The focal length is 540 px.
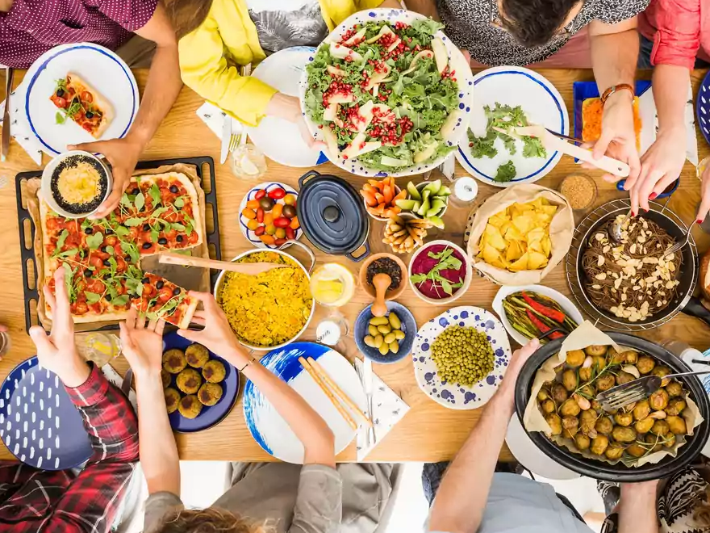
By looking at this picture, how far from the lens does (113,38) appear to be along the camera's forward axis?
2.10 meters

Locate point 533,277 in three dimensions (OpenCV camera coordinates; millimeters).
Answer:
(569, 34, 1665)

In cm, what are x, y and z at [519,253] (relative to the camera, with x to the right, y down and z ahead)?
(54, -4, 170)

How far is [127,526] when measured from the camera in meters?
2.24

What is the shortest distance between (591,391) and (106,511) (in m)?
1.72

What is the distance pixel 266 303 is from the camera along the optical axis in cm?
190

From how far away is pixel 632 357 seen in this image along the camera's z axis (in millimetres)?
1616

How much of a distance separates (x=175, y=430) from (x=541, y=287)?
4.44ft

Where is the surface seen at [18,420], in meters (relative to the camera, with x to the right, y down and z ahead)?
(-1.18, 0.54, 2.01)

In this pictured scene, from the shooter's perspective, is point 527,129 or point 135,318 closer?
point 527,129

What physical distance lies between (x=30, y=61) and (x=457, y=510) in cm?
217

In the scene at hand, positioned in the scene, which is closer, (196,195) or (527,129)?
(527,129)

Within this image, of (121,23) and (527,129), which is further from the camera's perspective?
(121,23)

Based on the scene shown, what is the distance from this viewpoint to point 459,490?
175 centimetres

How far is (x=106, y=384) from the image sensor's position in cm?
192

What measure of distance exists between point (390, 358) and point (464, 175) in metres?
0.69

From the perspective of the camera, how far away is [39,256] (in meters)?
1.96

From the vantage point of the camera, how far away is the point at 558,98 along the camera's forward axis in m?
1.80

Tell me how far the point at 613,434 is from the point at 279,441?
110 centimetres

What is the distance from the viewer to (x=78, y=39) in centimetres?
201

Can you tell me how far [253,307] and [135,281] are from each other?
0.41 m
